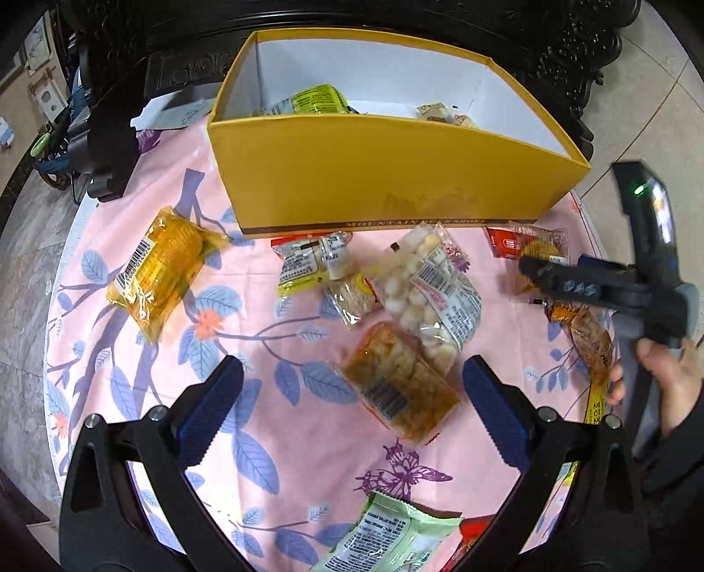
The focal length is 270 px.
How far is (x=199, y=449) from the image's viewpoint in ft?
0.21

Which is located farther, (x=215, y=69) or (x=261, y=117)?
(x=215, y=69)

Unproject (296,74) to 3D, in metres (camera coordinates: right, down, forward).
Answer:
(-0.071, -0.265, 0.271)

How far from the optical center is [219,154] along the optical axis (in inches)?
5.20

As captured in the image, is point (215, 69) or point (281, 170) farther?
point (215, 69)

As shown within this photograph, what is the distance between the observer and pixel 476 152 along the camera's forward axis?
0.16m

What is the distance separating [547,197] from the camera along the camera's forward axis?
0.711 feet

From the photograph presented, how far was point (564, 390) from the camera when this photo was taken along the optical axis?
199mm

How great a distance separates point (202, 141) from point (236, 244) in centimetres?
16.7

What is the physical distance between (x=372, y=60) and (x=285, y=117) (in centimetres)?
25.2

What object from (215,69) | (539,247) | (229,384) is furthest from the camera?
(215,69)

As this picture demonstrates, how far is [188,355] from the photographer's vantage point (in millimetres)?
178

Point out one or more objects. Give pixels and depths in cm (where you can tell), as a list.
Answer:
- pink flowered tablecloth (273, 352): 18.9 cm
- yellow cardboard box (396, 175): 17.5 cm
- brown snack packet (396, 383): 16.4 cm
- green packet (396, 537)
- yellow packet (154, 273): 16.6 cm
- small labelled packet (307, 263): 18.1 cm

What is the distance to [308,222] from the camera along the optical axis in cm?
21.3

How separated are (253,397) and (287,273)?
93 mm

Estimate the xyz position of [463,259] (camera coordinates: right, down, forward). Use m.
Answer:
(0.107, -0.019, 0.243)

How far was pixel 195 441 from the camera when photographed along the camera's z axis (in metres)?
0.06
